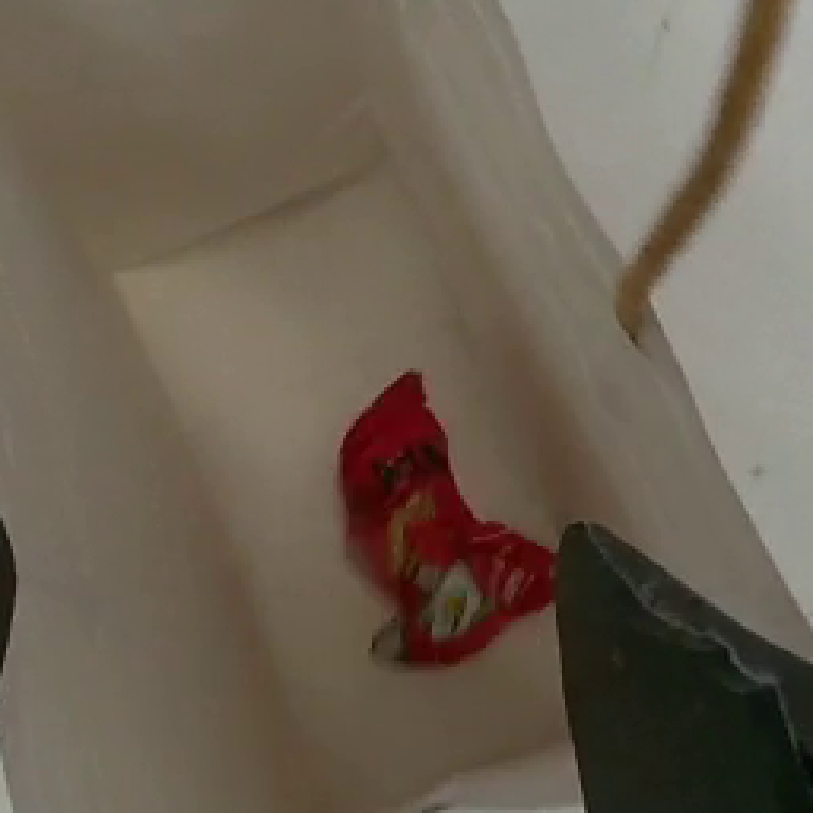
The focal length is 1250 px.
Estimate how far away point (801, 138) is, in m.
0.442
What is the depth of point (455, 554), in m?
0.403
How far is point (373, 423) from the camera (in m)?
0.413
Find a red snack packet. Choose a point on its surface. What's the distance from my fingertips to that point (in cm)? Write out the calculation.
Where the fingertips would meet: at (281, 551), depth ≈ 14.9 cm
Red snack packet: at (455, 570), depth ≈ 40.2 cm
Ahead = object depth - fingertip depth = 40.2 - 14.9 = 25.3 cm
Right of the fingertips ≈ 4.5 cm
Down from the fingertips ≈ 3.4 cm
Distance = √(ahead² + right² + down²) = √(25.3² + 4.5² + 3.4²) = 25.9 cm
